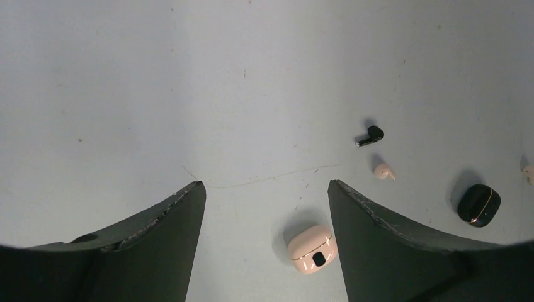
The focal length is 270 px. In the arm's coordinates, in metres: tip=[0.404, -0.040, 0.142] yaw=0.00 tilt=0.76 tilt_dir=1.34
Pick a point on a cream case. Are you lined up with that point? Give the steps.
Cream case: at (312, 249)
Where the gripper would land if lowered straight down: (240, 153)
Error right in the image ≈ 0.072 m
Error up in the image ≈ -0.102 m
Image right, in the arm's axes = (cos(yaw), sin(yaw)) = (cos(0.00), sin(0.00)) = (1.000, 0.000)
Image up, in the arm's axes = (-sin(yaw), cos(yaw)) = (0.000, 1.000)
Move = error right × image right + error up × image up = 0.072 × (1.000, 0.000) + (-0.102) × (0.000, 1.000) = (0.072, -0.102) m
New position = tip + move = (0.404, -0.040) + (0.072, -0.102) = (0.476, -0.142) m
Length of the move = √(0.072² + (-0.102)²) = 0.125 m
Lined up (within 0.02 m)? 0.125 ≥ 0.02, so no
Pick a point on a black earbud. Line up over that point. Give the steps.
Black earbud: at (371, 135)
Where the gripper would land if lowered straight down: (240, 153)
Error right in the image ≈ 0.145 m
Error up in the image ≈ 0.015 m
Image right, in the arm's axes = (cos(yaw), sin(yaw)) = (cos(0.00), sin(0.00)) = (1.000, 0.000)
Image up, in the arm's axes = (-sin(yaw), cos(yaw)) = (0.000, 1.000)
Move = error right × image right + error up × image up = 0.145 × (1.000, 0.000) + 0.015 × (0.000, 1.000) = (0.145, 0.015) m
New position = tip + move = (0.404, -0.040) + (0.145, 0.015) = (0.549, -0.025) m
Length of the move = √(0.145² + 0.015²) = 0.146 m
Lined up already (within 0.02 m)? 0.146 ≥ 0.02, so no
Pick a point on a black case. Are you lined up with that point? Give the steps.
Black case: at (479, 204)
Where the gripper would land if lowered straight down: (240, 153)
Error right in the image ≈ 0.292 m
Error up in the image ≈ -0.072 m
Image right, in the arm's axes = (cos(yaw), sin(yaw)) = (cos(0.00), sin(0.00)) = (1.000, 0.000)
Image up, in the arm's axes = (-sin(yaw), cos(yaw)) = (0.000, 1.000)
Move = error right × image right + error up × image up = 0.292 × (1.000, 0.000) + (-0.072) × (0.000, 1.000) = (0.292, -0.072) m
New position = tip + move = (0.404, -0.040) + (0.292, -0.072) = (0.696, -0.112) m
Length of the move = √(0.292² + (-0.072)²) = 0.301 m
Lined up (within 0.02 m)? 0.301 ≥ 0.02, so no
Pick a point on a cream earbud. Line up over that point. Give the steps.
Cream earbud: at (384, 171)
Where the gripper would land if lowered straight down: (240, 153)
Error right in the image ≈ 0.162 m
Error up in the image ≈ -0.026 m
Image right, in the arm's axes = (cos(yaw), sin(yaw)) = (cos(0.00), sin(0.00)) = (1.000, 0.000)
Image up, in the arm's axes = (-sin(yaw), cos(yaw)) = (0.000, 1.000)
Move = error right × image right + error up × image up = 0.162 × (1.000, 0.000) + (-0.026) × (0.000, 1.000) = (0.162, -0.026) m
New position = tip + move = (0.404, -0.040) + (0.162, -0.026) = (0.566, -0.066) m
Length of the move = √(0.162² + (-0.026)²) = 0.164 m
Lined up already (within 0.02 m)? 0.164 ≥ 0.02, so no
